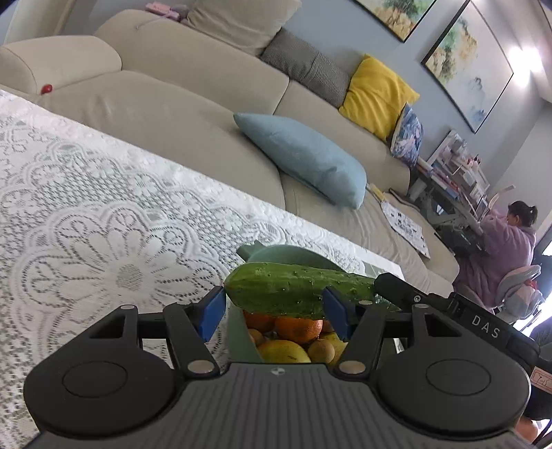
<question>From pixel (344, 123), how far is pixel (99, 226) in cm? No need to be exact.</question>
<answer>126 centimeters</answer>
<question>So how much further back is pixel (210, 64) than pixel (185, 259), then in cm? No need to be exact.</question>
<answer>64 centimeters</answer>
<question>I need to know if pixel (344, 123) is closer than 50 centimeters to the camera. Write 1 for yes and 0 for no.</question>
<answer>0</answer>
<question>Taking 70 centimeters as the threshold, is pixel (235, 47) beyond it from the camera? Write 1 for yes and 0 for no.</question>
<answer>1</answer>
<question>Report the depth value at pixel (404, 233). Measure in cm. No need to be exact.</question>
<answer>102 centimeters</answer>
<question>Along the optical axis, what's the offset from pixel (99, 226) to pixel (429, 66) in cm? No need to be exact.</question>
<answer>92 centimeters</answer>
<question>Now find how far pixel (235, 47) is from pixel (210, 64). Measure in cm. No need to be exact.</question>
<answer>16 centimeters</answer>
